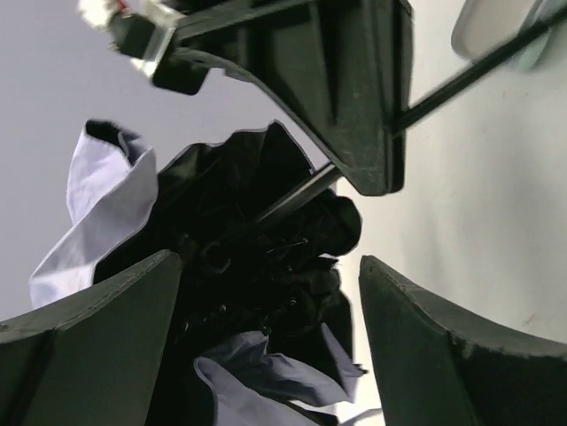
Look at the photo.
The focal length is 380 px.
Along the camera's viewing axis, the surface at 89,145 is 228 mm out.
Along the camera's viewing axis, the surface at 430,279 is 524 mm out.
Along the camera's viewing axis, the surface at 89,47 is 591 mm out.
Along the camera's viewing axis, the surface at 107,339 is 90 mm out.
Along the camera's viewing axis, the surface at 283,374 is 234 mm out.
Along the camera's viewing axis, the surface at 362,402 is 599 mm out.
Looking through the camera, the surface at 219,331 is about 217 mm away.
